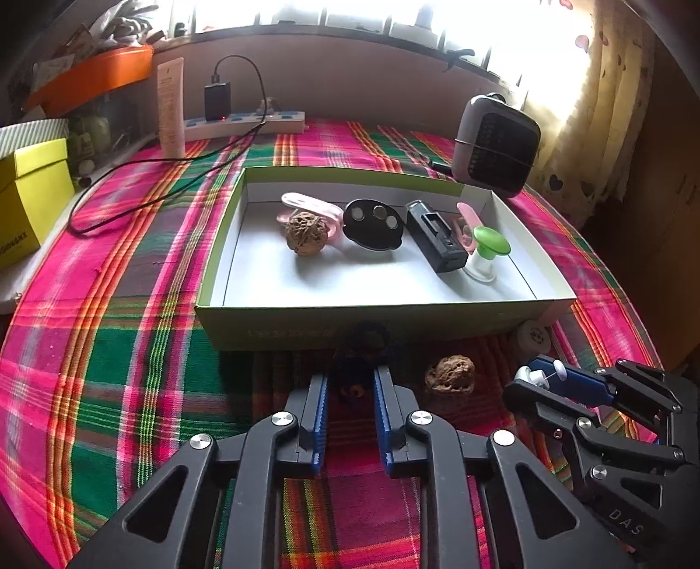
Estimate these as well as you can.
The spot at (253, 129) is how far from the camera?
323 mm
Estimate depth: the dark fuzzy toy at (359, 363).
118 mm
Farther one, the walnut at (451, 374) or the spot at (263, 458)?
the walnut at (451, 374)
is the spot at (287, 231) behind the spot at (376, 143) depth-wise
Yes or no?
no
Camera-to-spot at (422, 330) range?
135 mm
The spot at (173, 274) is how far from the camera?
155 mm
Tell me the distance between the camera and the spot at (179, 256).
167 mm
